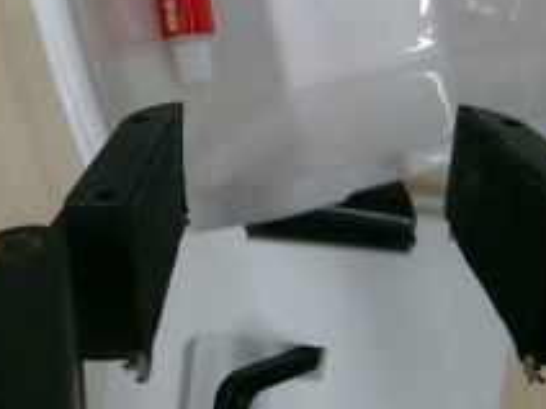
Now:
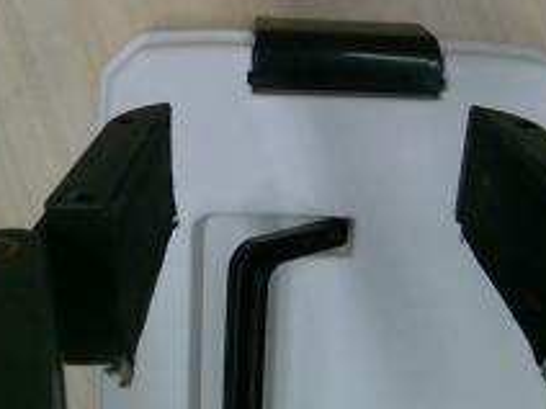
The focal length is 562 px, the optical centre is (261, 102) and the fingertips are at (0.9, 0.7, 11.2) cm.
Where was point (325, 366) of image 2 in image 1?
out of view
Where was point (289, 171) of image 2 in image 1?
[275, 304]
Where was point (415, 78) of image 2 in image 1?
[390, 234]
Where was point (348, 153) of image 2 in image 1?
[327, 292]
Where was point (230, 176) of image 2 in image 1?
[222, 307]
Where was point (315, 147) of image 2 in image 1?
[300, 285]
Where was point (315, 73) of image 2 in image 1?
[302, 225]
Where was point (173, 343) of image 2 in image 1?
out of view
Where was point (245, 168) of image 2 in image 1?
[236, 301]
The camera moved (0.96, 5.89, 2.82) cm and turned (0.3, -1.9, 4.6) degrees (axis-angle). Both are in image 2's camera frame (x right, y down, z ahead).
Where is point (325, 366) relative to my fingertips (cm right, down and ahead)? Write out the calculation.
Match in image 1: out of view, so can't triangulate
Estimated depth ≈ 20.9 cm
Right of the camera = (x - centre x) × depth / focal length = (325 - 261) × 20.9 / 562 = 2.4 cm
Down from the camera = (y - centre y) × depth / focal length = (366 - 102) × 20.9 / 562 = 9.8 cm
Offset = (right, down, depth) - fingertips = (2.4, 9.8, 20.9) - (0.9, 0.7, 11.2) = (1.5, 9.1, 9.7) cm
Is that point where the fingertips would close? no
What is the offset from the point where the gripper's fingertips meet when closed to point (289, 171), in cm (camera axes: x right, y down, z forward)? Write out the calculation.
Match in image 1: (275, 304)
Lens distortion: small
With the camera's turn undone = (275, 304) rotated by (-0.3, 1.9, -4.6) degrees = (310, 305)
Shift in y = 305 - 171 = 134 px
Pixels from centre = 305 - 102 = 203 px
Depth = (focal length × move down - pixels from centre × move ahead) / shift = (562 × 5.89 - 203 × 2.82) / 134 = (3310.18 - 572.46) / 134 = 2737.72 / 134 = 20.4 cm
Right of the camera = (x - centre x) × depth / focal length = (289 - 261) × 20.4 / 562 = 1.0 cm
Down from the camera = (y - centre y) × depth / focal length = (171 - 102) × 20.4 / 562 = 2.5 cm
Offset = (right, down, depth) - fingertips = (1.0, 2.5, 20.4) - (0.9, 0.7, 11.2) = (0.1, 1.8, 9.2) cm
Is that point where the fingertips would close? no
